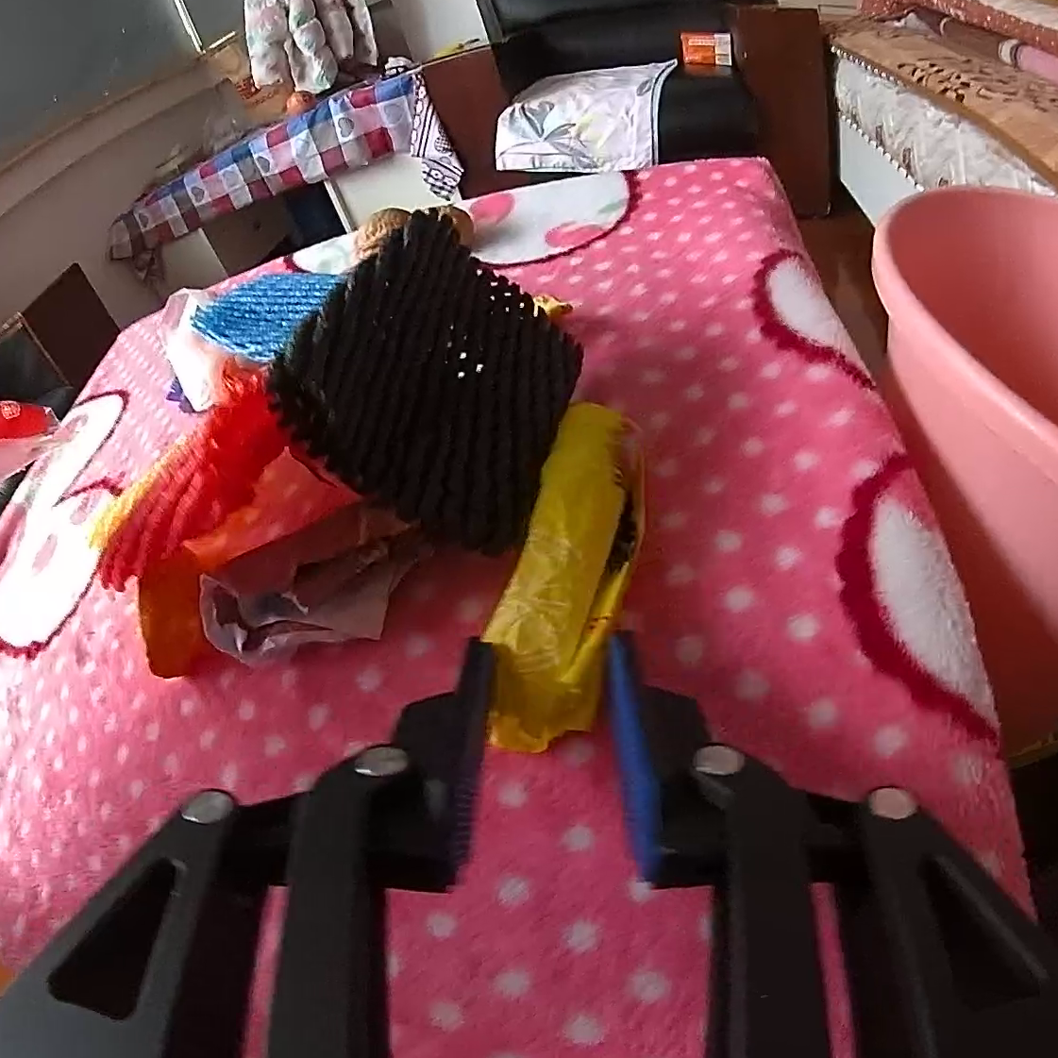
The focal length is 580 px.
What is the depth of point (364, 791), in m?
0.070
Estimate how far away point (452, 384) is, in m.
0.160
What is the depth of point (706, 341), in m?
0.204
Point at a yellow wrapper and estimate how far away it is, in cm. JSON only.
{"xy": [574, 569], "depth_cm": 13.0}
